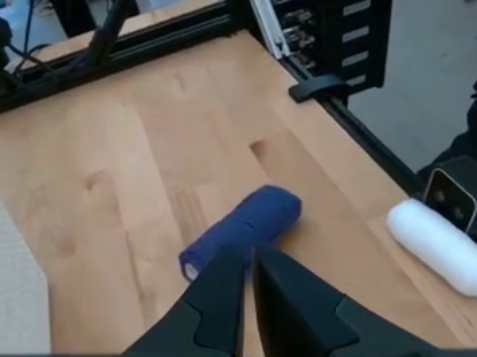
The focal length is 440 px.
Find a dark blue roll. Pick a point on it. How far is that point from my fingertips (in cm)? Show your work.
Where the fingertips would meet: pixel (241, 256), depth ~ 11.0 cm
Dark blue roll: pixel (265, 215), depth ~ 33.0 cm
Ahead = object depth - fingertip depth = 33.0 - 11.0 = 22.0 cm
Right of the fingertips ~ 3.9 cm
Down from the fingertips ~ 0.8 cm
Distance = sqrt(ahead**2 + right**2 + down**2) = sqrt(22.0**2 + 3.9**2 + 0.8**2) = 22.4 cm
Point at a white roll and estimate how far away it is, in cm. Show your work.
Position in the image: (422, 230)
Edges: (429, 266), (458, 230)
Apparent size = sqrt((458 - 429)**2 + (266 - 230)**2) = 46 px
Physical size ~ 3.0 cm
Distance = focal length * physical size / apparent size = 440 * 3.0 / 46 = 28.7 cm
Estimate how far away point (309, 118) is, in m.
0.45
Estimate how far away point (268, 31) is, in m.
0.55
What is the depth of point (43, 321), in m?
0.32
